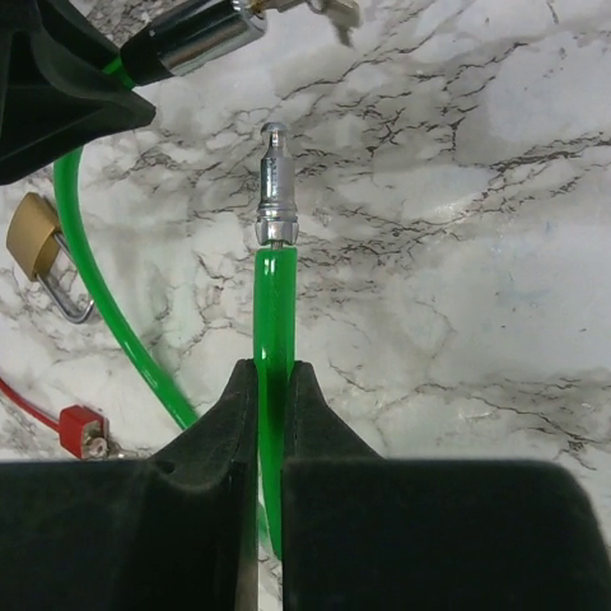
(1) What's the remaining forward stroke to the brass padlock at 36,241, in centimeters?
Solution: 20.9 cm
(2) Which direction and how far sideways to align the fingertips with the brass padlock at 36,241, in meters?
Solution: Left: 0.198 m
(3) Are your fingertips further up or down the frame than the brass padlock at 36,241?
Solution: Down
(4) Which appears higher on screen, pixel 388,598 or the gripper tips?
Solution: The gripper tips
